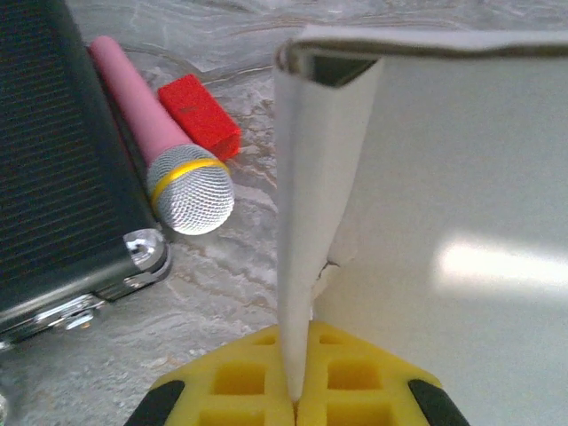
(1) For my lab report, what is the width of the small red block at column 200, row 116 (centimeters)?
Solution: I'd estimate 3.2cm.
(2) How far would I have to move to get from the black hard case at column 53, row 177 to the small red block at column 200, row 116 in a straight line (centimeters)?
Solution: Somewhere around 10.1cm.
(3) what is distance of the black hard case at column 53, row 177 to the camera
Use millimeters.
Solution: The black hard case at column 53, row 177 sits about 169mm away.
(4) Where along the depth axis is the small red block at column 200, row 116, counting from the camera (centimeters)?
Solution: 23.9cm or so.
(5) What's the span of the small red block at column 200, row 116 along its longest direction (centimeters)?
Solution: It measures roughly 6.7cm.
